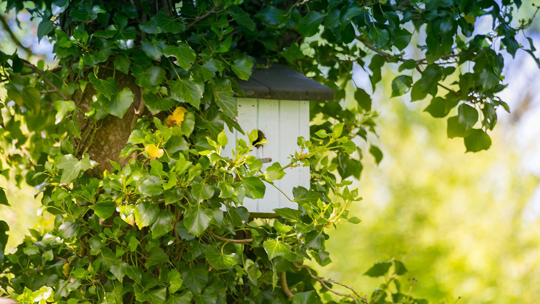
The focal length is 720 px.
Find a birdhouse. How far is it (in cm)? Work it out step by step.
Position in the image: (278, 126)
Endpoints: (271, 212), (280, 65)
Size in the image = sqrt((280 - 271)^2 + (212 - 65)^2) = 147 px
Real size: about 26.6 cm
Distance = focal length * real size / size in the image = 720 * 26.6 / 147 = 130.3 cm
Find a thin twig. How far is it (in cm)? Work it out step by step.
Position in the image: (326, 281)
Endpoints: (292, 263), (363, 297)
Size in the image = sqrt((363 - 292)^2 + (297 - 263)^2) = 79 px
Real size: about 14.2 cm
Distance = focal length * real size / size in the image = 720 * 14.2 / 79 = 129.4 cm
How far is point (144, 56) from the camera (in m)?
1.191
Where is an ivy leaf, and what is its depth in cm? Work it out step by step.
Position in the image: (225, 97)
Endpoints: (219, 79), (232, 117)
Size in the image = sqrt((232 - 219)^2 + (117 - 79)^2) = 40 px
Real size: about 6.7 cm
Distance = focal length * real size / size in the image = 720 * 6.7 / 40 = 120.6 cm
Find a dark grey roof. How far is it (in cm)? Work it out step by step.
Position in the image: (283, 85)
Endpoints: (237, 80), (332, 90)
Size in the image = sqrt((332 - 237)^2 + (90 - 80)^2) = 96 px
Real size: about 17.3 cm
Distance = focal length * real size / size in the image = 720 * 17.3 / 96 = 129.8 cm
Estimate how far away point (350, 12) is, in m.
1.201
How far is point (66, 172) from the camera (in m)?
1.190
